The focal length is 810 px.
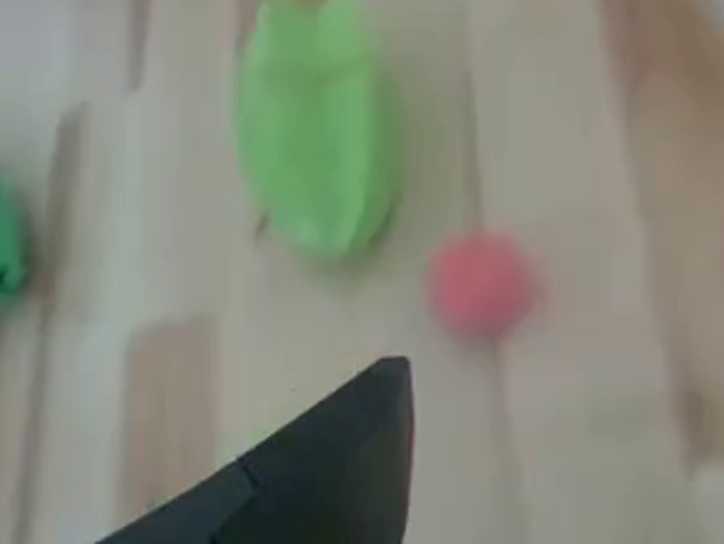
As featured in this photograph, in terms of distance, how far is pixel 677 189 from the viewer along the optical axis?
7.99 inches

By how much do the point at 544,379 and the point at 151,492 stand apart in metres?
0.131

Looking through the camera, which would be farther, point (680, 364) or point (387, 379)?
point (680, 364)

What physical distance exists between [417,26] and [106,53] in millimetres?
146

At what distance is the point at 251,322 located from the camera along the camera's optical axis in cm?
26.6

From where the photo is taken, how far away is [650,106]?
8.43 inches

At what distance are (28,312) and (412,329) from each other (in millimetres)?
162

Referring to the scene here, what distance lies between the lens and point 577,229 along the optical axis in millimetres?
215

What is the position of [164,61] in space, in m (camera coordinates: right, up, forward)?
(-0.075, 0.082, 0.328)

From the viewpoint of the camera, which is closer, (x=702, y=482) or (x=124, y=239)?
(x=702, y=482)

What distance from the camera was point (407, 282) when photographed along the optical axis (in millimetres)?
239

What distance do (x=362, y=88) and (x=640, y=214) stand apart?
8.4cm

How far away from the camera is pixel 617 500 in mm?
189

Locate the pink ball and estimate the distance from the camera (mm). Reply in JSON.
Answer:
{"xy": [482, 282], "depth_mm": 205}

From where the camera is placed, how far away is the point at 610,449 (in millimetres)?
194

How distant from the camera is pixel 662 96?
0.213 meters

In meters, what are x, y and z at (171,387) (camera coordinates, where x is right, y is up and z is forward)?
(-0.059, -0.037, 0.275)

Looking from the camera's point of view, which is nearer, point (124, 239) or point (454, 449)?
point (454, 449)
